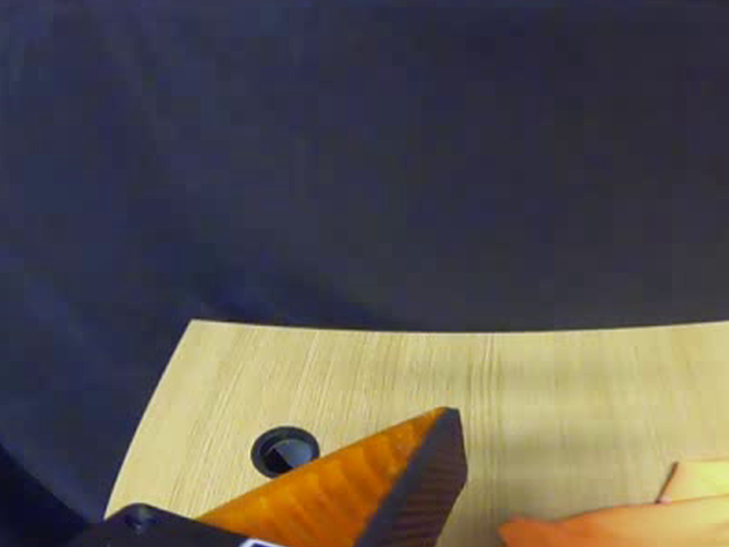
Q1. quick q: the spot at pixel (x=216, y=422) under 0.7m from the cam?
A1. Yes

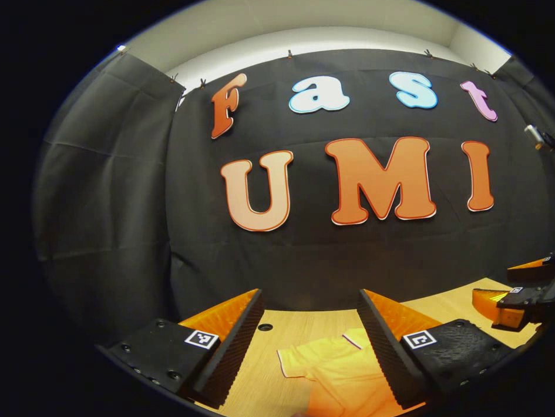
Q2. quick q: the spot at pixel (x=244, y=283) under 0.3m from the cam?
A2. No

